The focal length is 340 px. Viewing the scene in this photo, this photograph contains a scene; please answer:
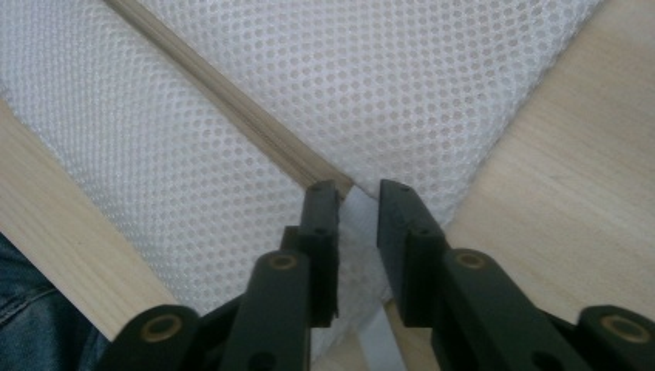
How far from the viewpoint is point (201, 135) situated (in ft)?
0.349

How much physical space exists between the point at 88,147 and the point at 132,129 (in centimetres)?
2.3

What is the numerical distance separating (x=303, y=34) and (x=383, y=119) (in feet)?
0.122

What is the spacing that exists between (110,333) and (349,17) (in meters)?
0.148

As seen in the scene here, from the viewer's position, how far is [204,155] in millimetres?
105

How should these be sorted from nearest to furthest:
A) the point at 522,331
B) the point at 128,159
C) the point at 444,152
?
1. the point at 522,331
2. the point at 444,152
3. the point at 128,159

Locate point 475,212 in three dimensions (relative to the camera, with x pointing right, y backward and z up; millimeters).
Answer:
(48, -108, -9)

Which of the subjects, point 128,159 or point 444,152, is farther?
point 128,159

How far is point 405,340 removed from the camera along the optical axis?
9.4 cm

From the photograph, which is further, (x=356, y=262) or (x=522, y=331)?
(x=356, y=262)

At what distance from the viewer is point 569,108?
0.105 meters

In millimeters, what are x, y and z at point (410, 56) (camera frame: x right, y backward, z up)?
(24, -97, 37)

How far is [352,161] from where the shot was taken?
0.318ft

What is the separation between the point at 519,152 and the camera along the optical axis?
107 mm

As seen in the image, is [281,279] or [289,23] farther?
[289,23]

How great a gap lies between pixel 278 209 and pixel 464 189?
0.053 metres

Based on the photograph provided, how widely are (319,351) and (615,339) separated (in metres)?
0.067

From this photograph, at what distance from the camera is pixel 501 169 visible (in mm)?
108

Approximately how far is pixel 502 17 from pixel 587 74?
3.6 centimetres

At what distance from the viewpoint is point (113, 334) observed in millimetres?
132

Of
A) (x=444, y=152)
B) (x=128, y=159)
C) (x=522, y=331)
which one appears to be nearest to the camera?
(x=522, y=331)

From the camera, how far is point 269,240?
3.90 inches

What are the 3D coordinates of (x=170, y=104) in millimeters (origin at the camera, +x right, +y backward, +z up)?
(-52, -112, 27)
